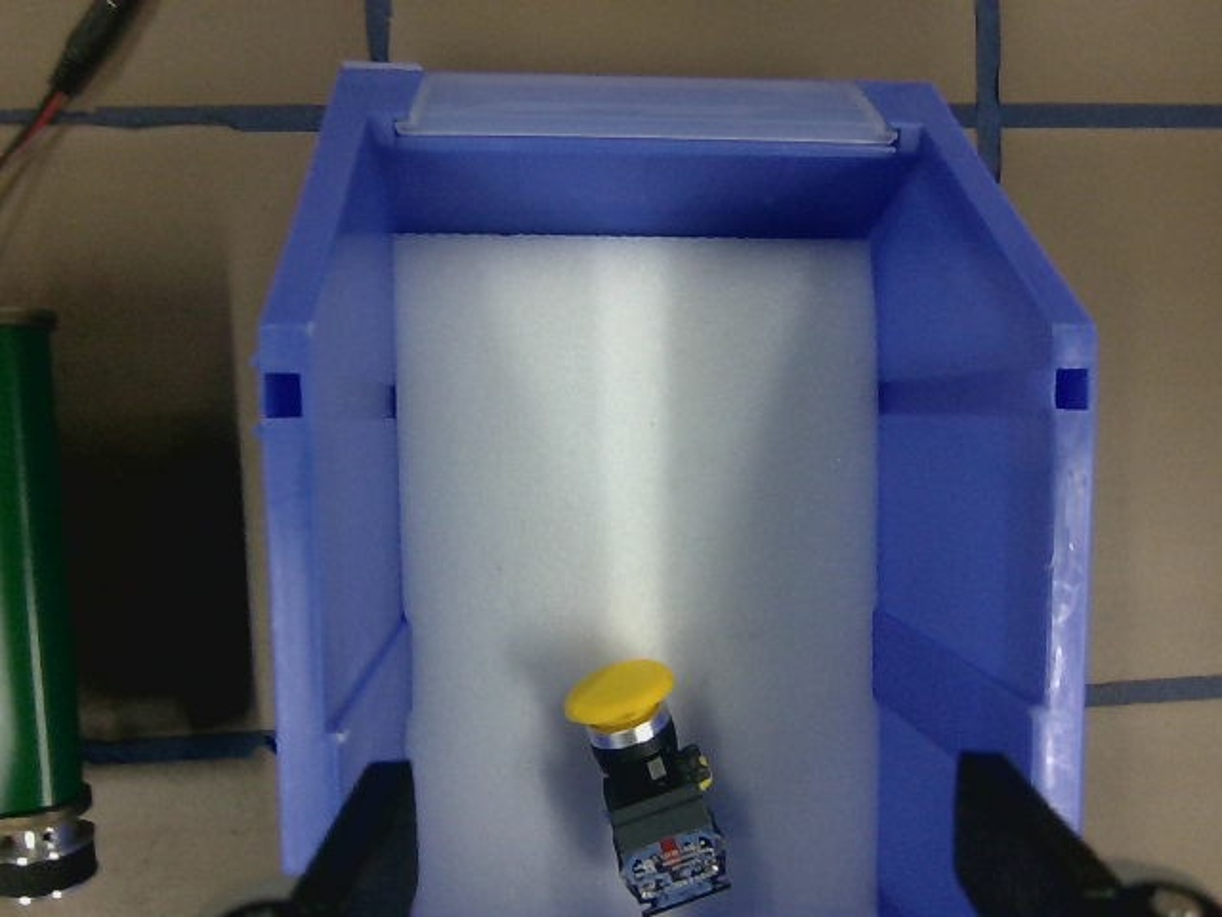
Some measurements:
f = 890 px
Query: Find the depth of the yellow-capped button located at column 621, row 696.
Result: 11.8 in.
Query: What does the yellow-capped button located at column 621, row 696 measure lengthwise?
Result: 1.5 in.
